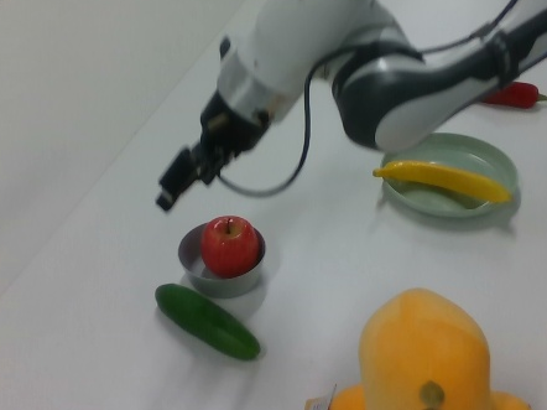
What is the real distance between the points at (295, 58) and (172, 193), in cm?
21.1
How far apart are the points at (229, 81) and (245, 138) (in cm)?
7.0
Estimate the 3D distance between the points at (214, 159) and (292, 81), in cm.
14.7
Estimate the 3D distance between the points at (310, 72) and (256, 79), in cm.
5.5
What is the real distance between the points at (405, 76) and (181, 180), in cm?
26.8
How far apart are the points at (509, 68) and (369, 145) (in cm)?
15.3
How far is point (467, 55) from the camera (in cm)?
72.1
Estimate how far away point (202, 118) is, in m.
0.841
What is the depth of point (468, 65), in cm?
71.6
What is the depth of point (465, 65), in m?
0.717
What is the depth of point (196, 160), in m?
0.819
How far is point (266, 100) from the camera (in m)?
0.781
